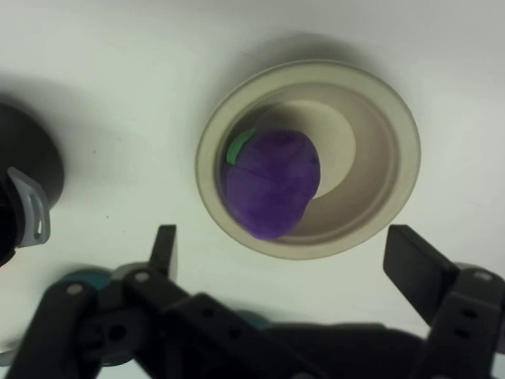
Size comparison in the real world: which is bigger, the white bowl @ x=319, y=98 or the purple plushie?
The white bowl.
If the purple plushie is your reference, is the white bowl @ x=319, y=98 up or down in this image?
Up.
